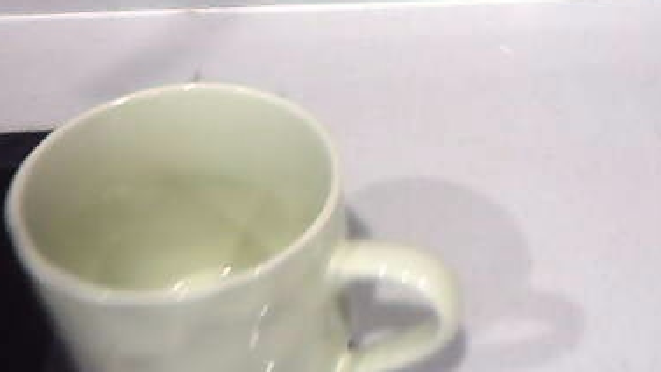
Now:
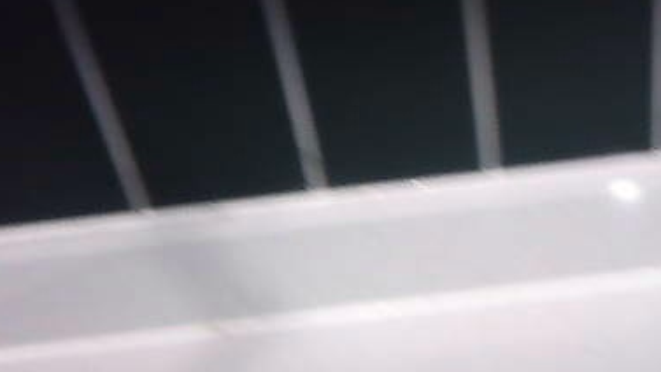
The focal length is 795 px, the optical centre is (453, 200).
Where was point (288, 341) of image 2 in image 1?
[248, 28]
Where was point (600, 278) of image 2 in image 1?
[495, 3]
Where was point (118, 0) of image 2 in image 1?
out of view
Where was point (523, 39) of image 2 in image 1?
out of view
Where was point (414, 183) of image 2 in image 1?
out of view
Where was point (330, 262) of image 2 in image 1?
out of view
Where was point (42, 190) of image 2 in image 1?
out of view
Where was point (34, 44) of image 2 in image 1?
out of view
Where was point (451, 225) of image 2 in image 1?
out of view
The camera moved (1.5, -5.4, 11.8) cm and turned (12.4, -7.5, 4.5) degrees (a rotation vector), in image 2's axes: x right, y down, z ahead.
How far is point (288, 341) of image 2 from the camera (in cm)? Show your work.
Match in image 1: (248, 28)
Lens distortion: small
Without the rotation = (248, 28) rotated by (-12.4, 7.5, -4.5) degrees = (354, 217)
Disparity in y = 217 - 341 = -124 px
Pixels from centre = 217 - 200 = 17 px
Depth = (focal length × move down - pixels from centre × move ahead) / disparity = (795 × (-5.4) - 17 × 11.8) / (-124) = (-4293 - 200.6) / (-124) = -4493.6 / (-124) = 36.2 cm
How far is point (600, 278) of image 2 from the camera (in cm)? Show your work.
Match in image 1: (495, 3)
Lens distortion: small
Without the rotation = (495, 3) rotated by (-12.4, 7.5, -4.5) degrees = (589, 171)
Disparity in y = 171 - 278 = -107 px
Pixels from centre = 171 - 200 = -29 px
Depth = (focal length × move down - pixels from centre × move ahead) / disparity = (795 × (-5.4) - (-29) × 11.8) / (-107) = (-4293 - (-342.2)) / (-107) = -3950.8 / (-107) = 36.9 cm
